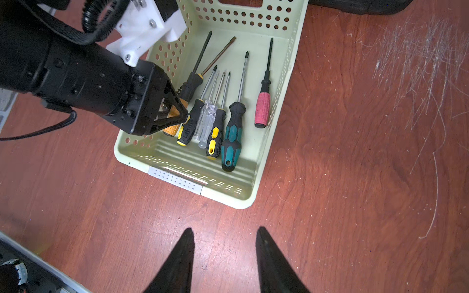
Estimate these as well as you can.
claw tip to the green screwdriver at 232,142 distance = 0.176 m
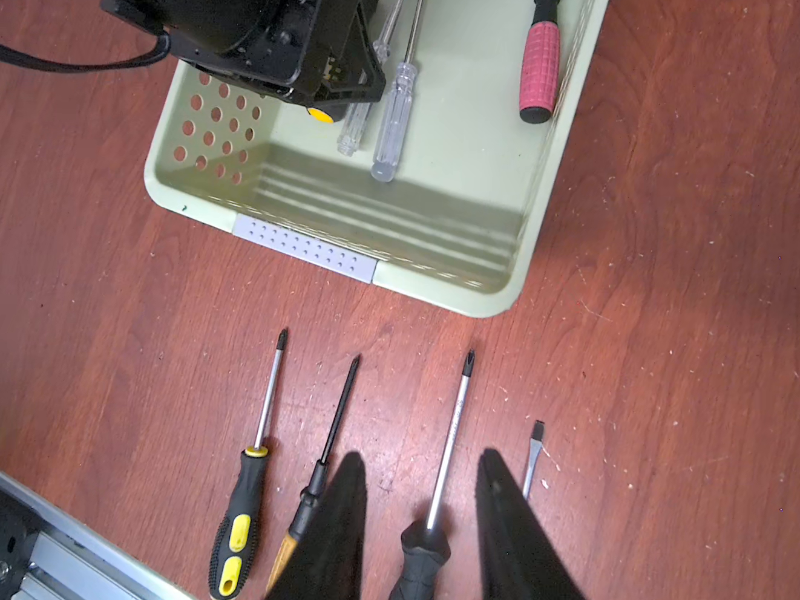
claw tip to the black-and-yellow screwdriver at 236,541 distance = 0.237 m
